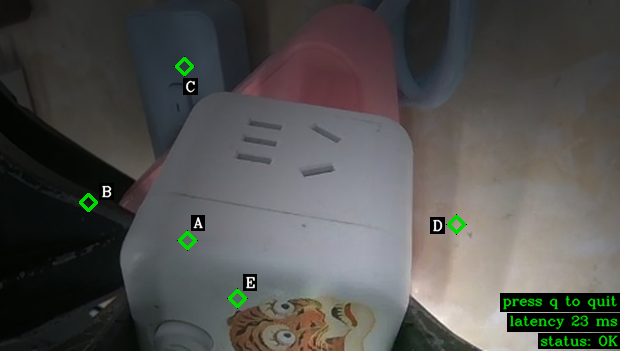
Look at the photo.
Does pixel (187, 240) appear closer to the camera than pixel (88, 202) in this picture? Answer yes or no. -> yes
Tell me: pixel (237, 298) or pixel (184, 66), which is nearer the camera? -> pixel (237, 298)
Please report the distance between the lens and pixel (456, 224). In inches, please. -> ~9.6 in
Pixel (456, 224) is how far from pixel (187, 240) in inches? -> ~6.4 in
